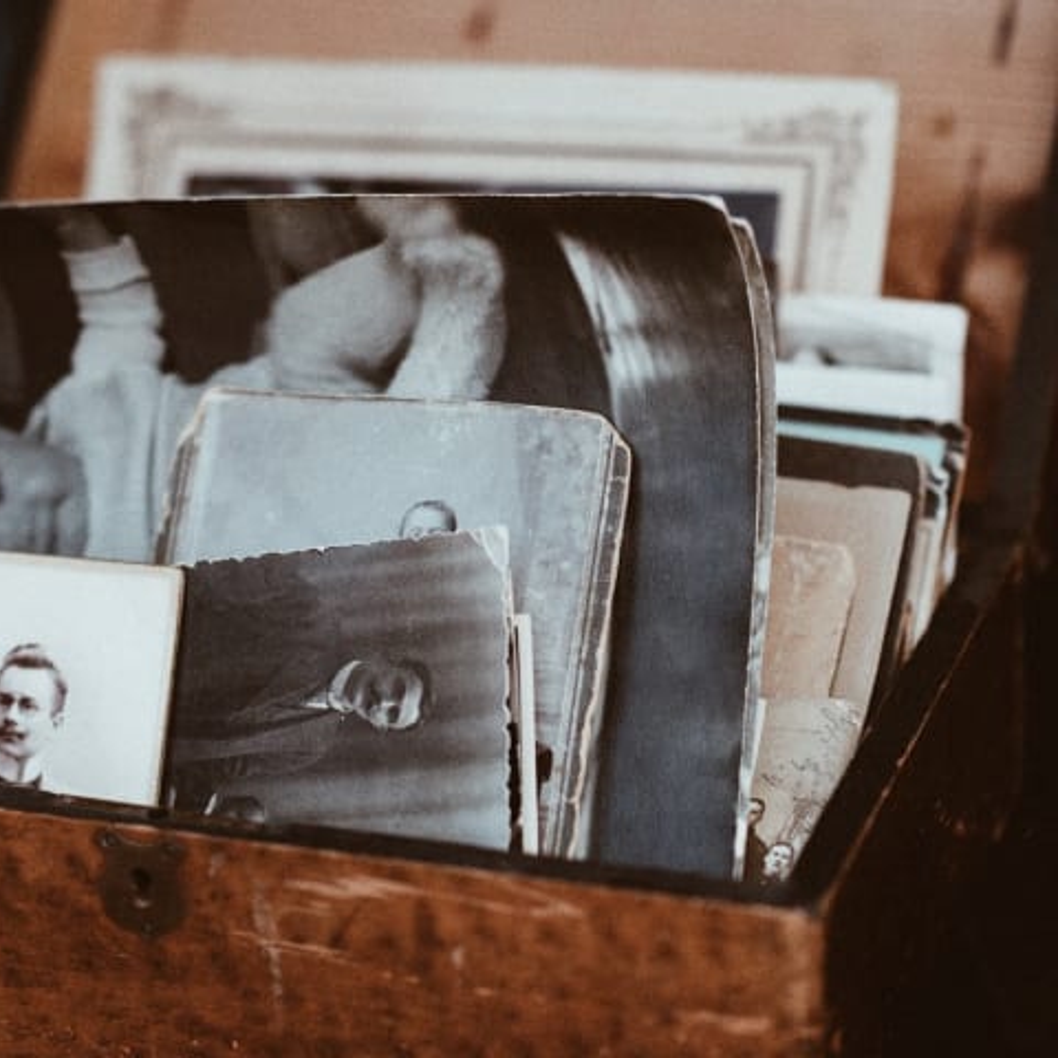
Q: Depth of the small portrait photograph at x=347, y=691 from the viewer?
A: 60.9 cm.
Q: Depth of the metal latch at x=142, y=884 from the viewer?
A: 56.0 cm.
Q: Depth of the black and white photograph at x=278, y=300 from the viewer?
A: 64.4 cm.
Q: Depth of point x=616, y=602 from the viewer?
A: 60.5 cm.
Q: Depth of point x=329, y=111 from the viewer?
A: 76.6 cm.
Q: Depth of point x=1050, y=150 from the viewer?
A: 71.7 cm.
